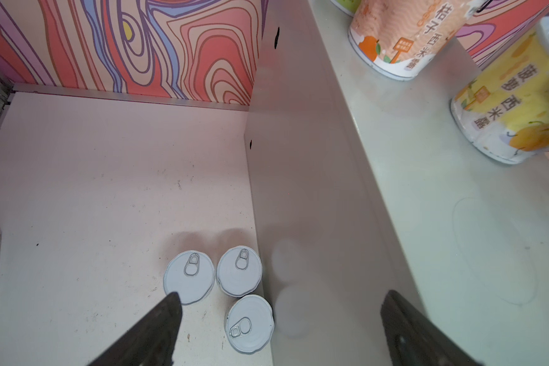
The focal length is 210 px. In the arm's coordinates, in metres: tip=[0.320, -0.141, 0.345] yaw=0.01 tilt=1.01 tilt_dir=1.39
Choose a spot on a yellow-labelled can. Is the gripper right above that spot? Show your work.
Yellow-labelled can: at (516, 107)
Going straight down, the gripper lands at: (223, 313)
Error right in the picture: about 0.151 m
Error up in the picture: about 0.109 m
Picture right, in the arm's axes = (cos(yaw), sin(yaw)) = (cos(0.01), sin(0.01)) = (1.000, 0.010)
Picture up, in the arm's axes = (-sin(yaw), cos(yaw)) = (-0.010, 1.000)
Move = error right * picture right + error up * picture up = 0.151 * (1.000, 0.010) + 0.109 * (-0.010, 1.000) = (0.150, 0.111) m
Target = tip + move = (0.320, -0.141) + (0.150, 0.111) = (0.470, -0.030) m
Length of the move = sqrt(0.150^2 + 0.111^2) = 0.187 m
Lined up (within 0.02 m)? 0.187 >= 0.02, so no
